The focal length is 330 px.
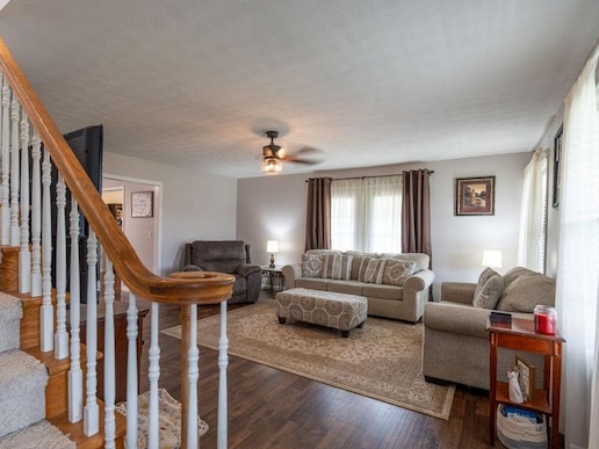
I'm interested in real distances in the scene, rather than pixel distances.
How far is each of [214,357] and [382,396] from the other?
1.50 m

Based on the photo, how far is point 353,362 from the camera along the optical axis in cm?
307

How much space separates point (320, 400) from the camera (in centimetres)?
238

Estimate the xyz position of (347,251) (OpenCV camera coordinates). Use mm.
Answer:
(841, 485, 6023)

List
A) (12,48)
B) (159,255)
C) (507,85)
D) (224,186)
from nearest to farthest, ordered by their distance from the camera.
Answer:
1. (12,48)
2. (507,85)
3. (159,255)
4. (224,186)

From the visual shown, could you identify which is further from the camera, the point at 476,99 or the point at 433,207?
the point at 433,207

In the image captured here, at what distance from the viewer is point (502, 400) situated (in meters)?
2.02

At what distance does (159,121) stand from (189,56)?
1.47 metres

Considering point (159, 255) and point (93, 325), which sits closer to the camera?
point (93, 325)

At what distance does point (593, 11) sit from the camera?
1830mm

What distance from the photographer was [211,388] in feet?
8.01

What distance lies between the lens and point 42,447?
93 cm

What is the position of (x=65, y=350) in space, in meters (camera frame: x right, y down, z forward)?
(-0.85, 0.46, 1.12)

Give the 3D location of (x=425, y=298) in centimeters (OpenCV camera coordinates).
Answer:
(179, 107, 490)

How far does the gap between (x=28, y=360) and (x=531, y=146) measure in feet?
18.3

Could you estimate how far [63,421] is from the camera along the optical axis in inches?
41.4

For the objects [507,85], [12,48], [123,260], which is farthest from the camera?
[507,85]

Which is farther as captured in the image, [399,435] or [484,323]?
[484,323]

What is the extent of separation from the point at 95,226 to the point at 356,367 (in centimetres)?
262

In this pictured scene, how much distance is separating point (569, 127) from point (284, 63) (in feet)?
6.29

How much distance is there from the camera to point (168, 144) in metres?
4.39

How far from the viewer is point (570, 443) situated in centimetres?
193

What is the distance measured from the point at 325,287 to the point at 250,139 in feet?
8.24
